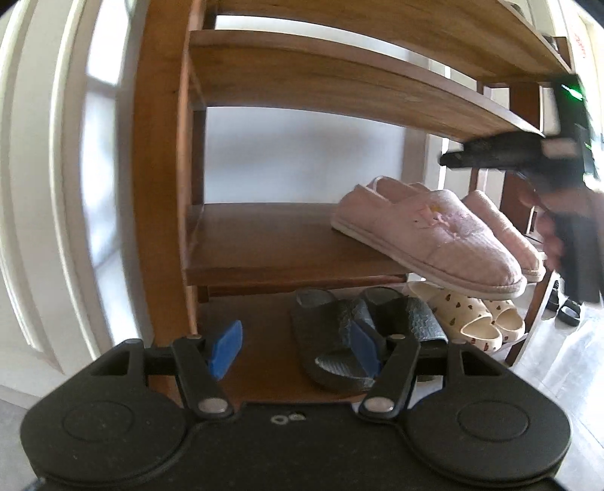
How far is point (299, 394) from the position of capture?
12.75 inches

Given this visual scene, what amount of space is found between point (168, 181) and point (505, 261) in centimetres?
27.2

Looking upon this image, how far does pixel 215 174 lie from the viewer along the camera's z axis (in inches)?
21.70

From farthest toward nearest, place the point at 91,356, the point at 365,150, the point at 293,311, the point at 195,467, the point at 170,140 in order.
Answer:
the point at 365,150 > the point at 293,311 > the point at 91,356 > the point at 170,140 > the point at 195,467

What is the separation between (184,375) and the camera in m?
0.071

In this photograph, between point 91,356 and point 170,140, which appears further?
point 91,356

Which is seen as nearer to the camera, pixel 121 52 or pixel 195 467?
pixel 195 467

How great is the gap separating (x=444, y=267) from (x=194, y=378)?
0.696 feet

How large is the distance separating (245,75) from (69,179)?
0.184 meters

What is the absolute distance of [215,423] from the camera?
0.179 feet

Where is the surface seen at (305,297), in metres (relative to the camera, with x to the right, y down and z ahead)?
(0.006, 0.067, 0.490)

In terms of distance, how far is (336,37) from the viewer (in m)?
0.471

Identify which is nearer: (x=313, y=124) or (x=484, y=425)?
(x=484, y=425)

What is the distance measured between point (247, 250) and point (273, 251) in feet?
0.078

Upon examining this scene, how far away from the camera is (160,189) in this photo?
178 mm

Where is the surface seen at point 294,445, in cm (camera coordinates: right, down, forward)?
(-0.2, 3.9, 4.9)

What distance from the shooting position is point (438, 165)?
2.031 ft

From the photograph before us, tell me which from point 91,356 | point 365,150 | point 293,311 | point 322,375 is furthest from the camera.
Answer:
point 365,150

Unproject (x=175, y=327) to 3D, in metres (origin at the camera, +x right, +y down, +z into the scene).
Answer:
(-0.108, 0.058, 0.219)

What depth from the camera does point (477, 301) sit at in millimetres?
418

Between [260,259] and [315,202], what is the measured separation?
405mm

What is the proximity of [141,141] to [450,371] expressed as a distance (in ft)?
0.709

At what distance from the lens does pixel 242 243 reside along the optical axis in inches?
10.66
